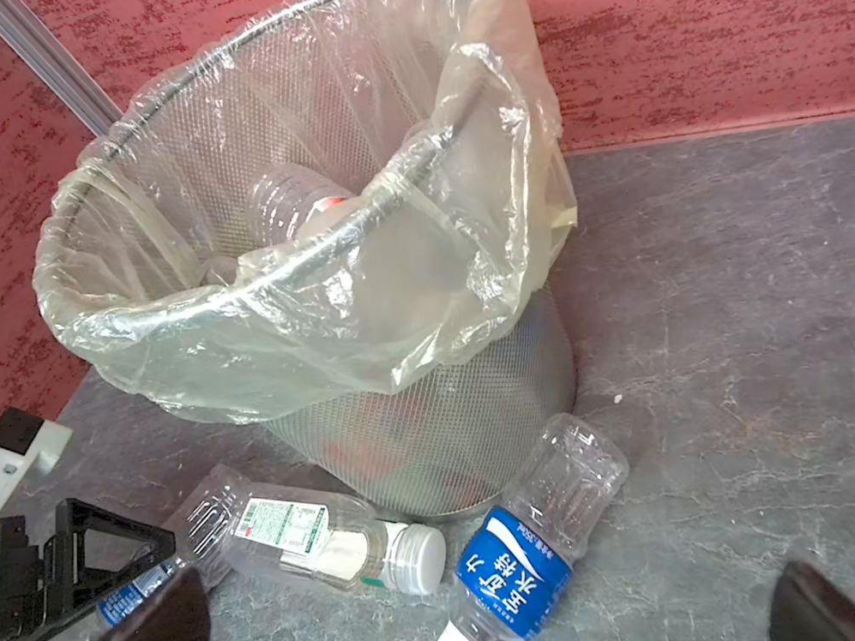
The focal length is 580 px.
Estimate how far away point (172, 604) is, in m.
0.09
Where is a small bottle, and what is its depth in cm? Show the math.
Position in the image: (522, 554)
Opposite edges: (480, 529), (568, 581)
Span in the image = sqrt((568 - 480)^2 + (581 - 529)^2) = 102 px
True span: about 6.0 cm
Depth = focal length * true span / span in the image = 580 * 6.0 / 102 = 34.1 cm
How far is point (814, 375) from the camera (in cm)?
40.7
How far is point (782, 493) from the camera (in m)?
0.37
